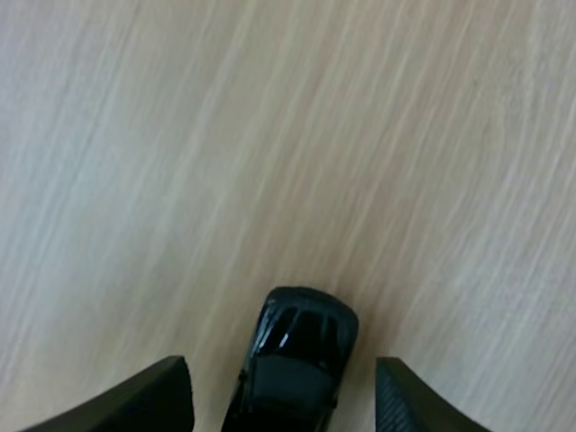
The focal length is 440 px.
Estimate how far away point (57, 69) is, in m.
0.12
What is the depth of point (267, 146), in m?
0.13
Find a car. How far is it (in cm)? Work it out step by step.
Location: (282, 403)
Endpoints: (234, 392), (328, 425)
Apparent span = sqrt((328 - 234)**2 + (425 - 392)**2) = 100 px
True span ~ 2.7 cm
Depth = focal length * true span / apparent span = 440 * 2.7 / 100 = 11.9 cm
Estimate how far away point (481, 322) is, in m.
0.13
